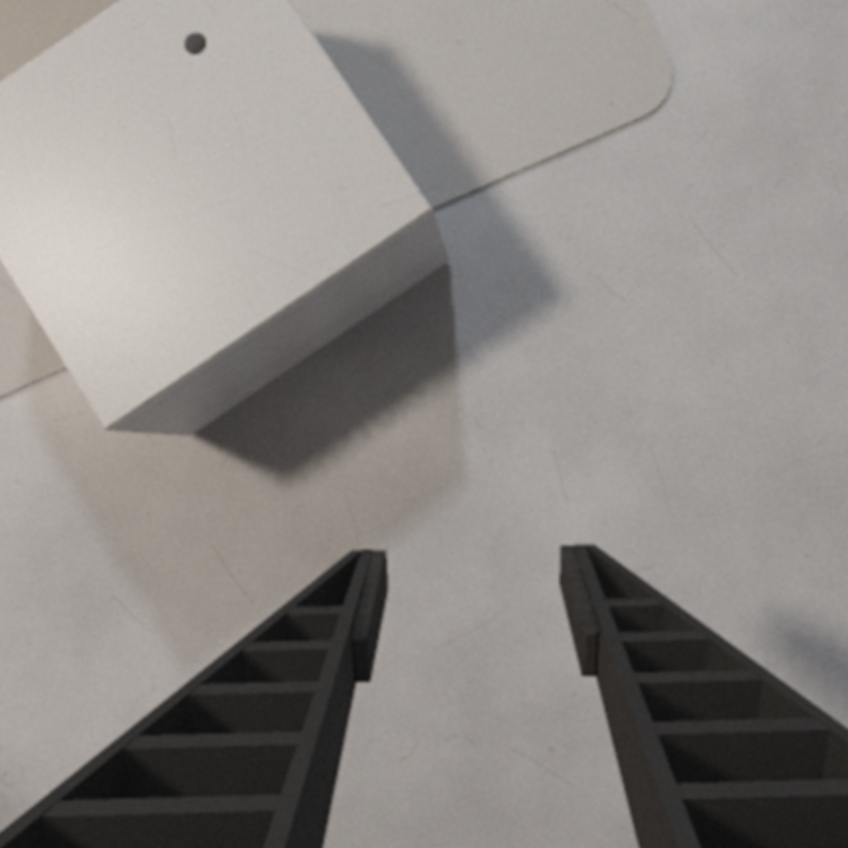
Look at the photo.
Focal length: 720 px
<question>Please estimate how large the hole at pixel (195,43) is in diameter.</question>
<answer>5 millimeters</answer>
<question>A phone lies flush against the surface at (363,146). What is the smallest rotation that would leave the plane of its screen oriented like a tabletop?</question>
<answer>0°</answer>
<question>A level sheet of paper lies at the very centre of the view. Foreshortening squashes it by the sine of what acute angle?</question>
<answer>82°</answer>
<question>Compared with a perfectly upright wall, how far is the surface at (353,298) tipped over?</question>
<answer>0°</answer>
